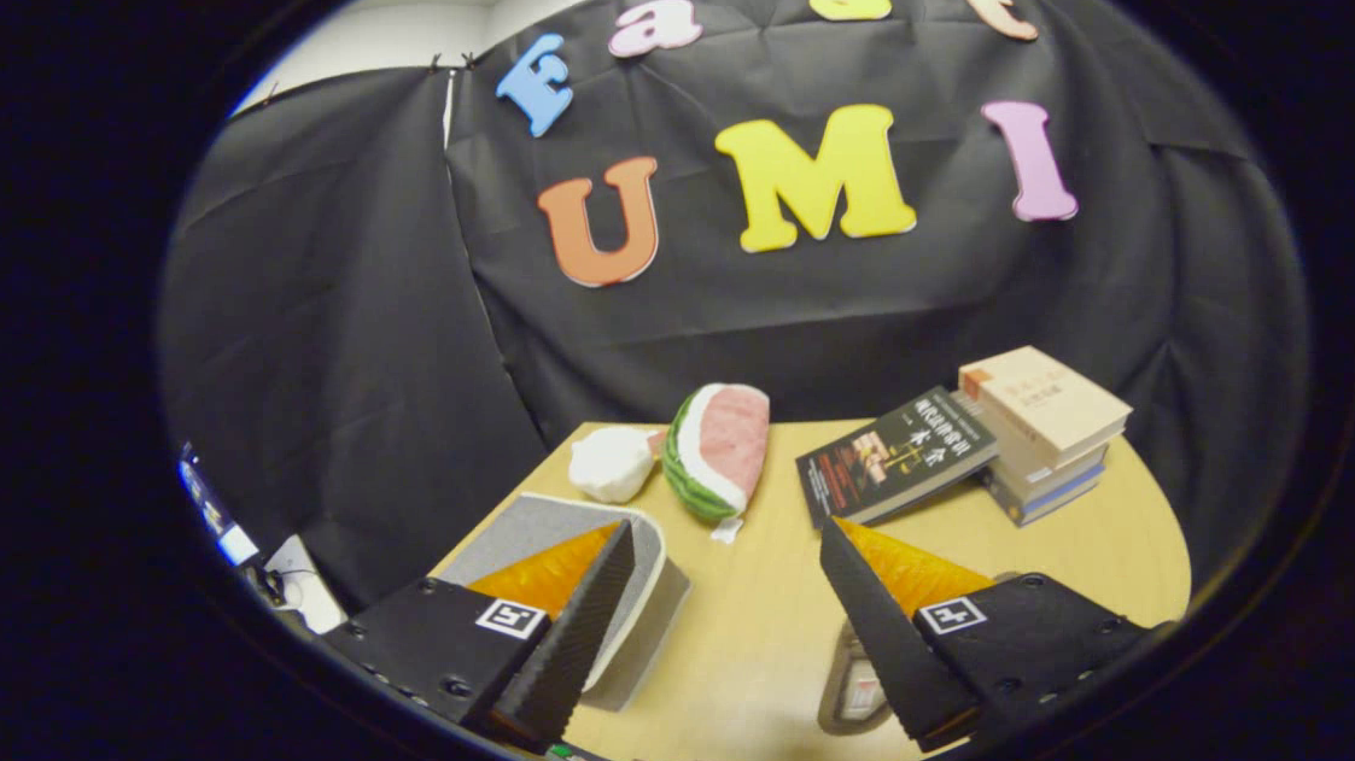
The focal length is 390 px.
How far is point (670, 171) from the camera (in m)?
0.747
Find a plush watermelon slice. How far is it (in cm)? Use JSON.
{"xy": [718, 432], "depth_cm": 55.6}
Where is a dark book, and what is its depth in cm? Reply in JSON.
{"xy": [927, 444], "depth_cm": 46.4}
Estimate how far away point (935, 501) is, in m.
0.459
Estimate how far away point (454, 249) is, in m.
0.873
